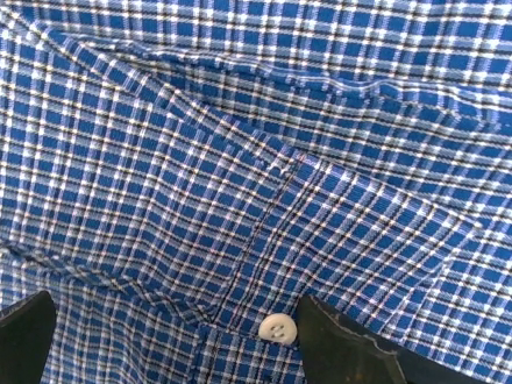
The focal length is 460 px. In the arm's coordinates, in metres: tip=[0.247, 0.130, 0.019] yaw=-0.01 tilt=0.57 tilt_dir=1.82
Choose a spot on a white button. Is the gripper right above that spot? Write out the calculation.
White button: pixel (279, 327)
Spot straight below the gripper: (174, 306)
Offset right in the picture ≈ 0.034 m
Offset up in the picture ≈ -0.003 m
Picture right, in the arm's axes = (cos(yaw), sin(yaw)) = (cos(-0.01), sin(-0.01)) = (1.000, -0.010)
Picture up, in the arm's axes = (-sin(yaw), cos(yaw)) = (0.010, 1.000)
Move = offset right × picture right + offset up × picture up = 0.034 × (1.000, -0.010) + (-0.003) × (0.010, 1.000) = (0.034, -0.003) m
New position = tip + move = (0.247, 0.130) + (0.034, -0.003) = (0.281, 0.127) m
Length of the move = √(0.034² + (-0.003)²) = 0.034 m
Lined up (within 0.02 m)? 0.034 ≥ 0.02, so no
